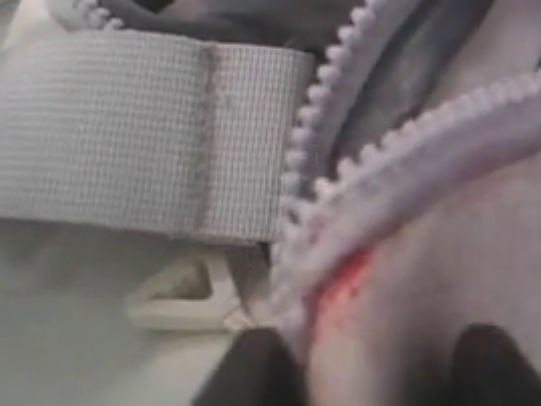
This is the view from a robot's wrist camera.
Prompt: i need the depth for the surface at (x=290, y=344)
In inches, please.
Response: 4.8

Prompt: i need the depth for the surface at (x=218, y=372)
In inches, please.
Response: 4.2

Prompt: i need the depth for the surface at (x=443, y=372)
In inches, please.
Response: 5.2

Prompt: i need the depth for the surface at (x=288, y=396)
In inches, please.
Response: 4.3

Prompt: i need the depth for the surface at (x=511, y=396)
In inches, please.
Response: 3.8

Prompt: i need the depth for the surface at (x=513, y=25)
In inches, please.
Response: 6.5

